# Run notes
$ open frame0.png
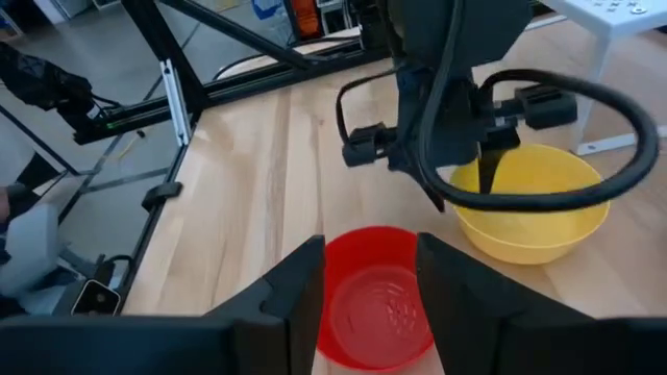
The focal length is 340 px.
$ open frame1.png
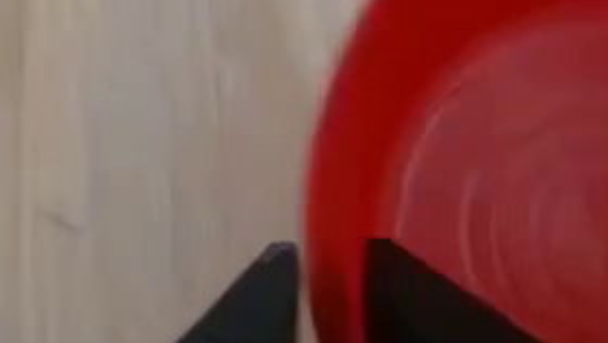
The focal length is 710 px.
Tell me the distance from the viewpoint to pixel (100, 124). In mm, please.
approx. 161 mm

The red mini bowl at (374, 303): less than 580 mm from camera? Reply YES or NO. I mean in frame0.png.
YES

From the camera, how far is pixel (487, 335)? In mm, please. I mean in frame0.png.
approx. 64 mm

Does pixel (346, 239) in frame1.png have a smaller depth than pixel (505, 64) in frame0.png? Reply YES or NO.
YES

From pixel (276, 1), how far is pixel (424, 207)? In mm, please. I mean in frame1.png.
approx. 69 mm

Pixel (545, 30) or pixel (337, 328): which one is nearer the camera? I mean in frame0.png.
pixel (337, 328)

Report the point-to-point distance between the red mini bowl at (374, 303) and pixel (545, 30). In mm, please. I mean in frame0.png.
approx. 526 mm

